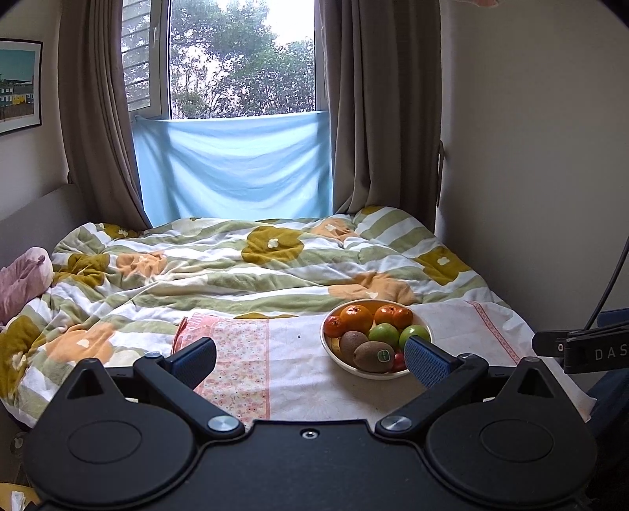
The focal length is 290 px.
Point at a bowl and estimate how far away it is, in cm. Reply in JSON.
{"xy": [374, 304], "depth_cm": 57.2}
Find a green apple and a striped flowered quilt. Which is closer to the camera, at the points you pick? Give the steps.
Green apple: at (383, 332), depth ≈ 46.8 cm
Striped flowered quilt: at (118, 297), depth ≈ 93.5 cm
Depths: 46.8 < 93.5
Closer to the camera: green apple
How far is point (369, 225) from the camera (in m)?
1.388
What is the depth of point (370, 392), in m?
0.422
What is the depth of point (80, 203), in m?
1.284
